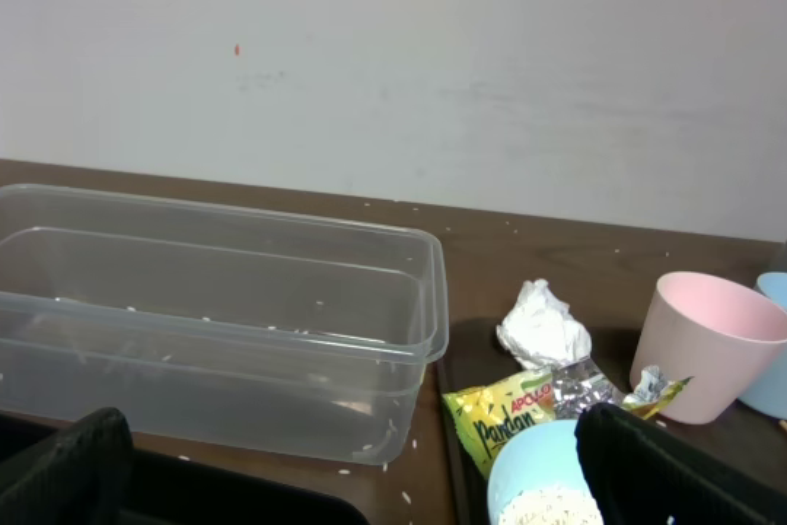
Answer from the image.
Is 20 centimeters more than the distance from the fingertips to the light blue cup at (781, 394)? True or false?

false

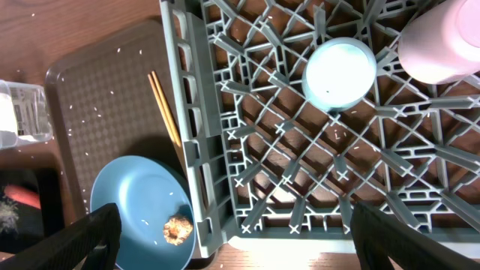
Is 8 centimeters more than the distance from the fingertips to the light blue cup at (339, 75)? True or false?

false

